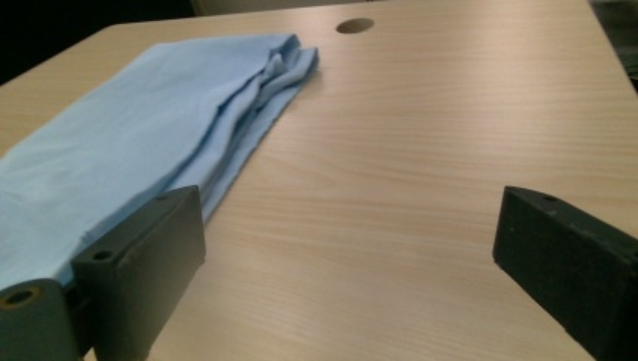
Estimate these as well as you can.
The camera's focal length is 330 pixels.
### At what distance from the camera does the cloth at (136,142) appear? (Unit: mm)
309 millimetres

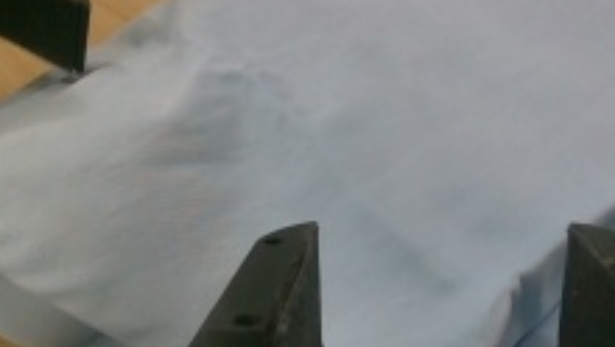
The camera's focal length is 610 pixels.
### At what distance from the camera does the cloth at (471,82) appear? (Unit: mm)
184 millimetres

